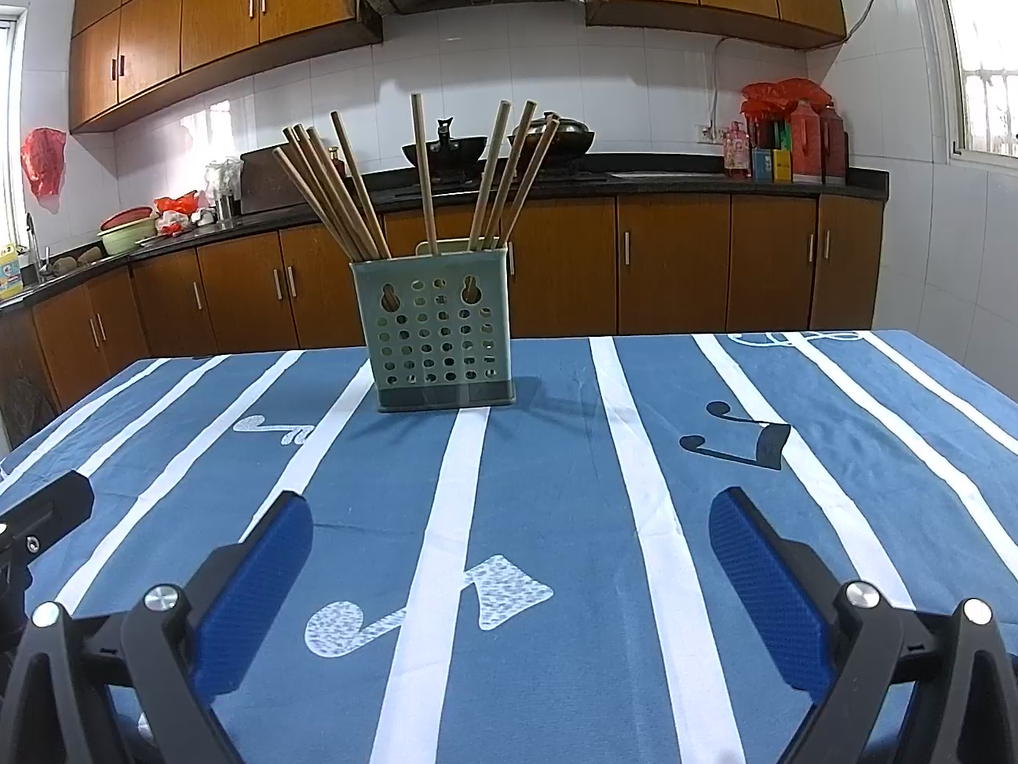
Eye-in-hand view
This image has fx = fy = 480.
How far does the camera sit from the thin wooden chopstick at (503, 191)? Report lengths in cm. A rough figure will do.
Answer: 35 cm.
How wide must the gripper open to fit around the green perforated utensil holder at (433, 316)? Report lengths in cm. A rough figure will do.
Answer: 13 cm.
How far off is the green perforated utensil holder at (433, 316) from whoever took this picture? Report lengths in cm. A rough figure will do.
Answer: 41 cm.
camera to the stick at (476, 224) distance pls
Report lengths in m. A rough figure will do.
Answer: 0.37 m.
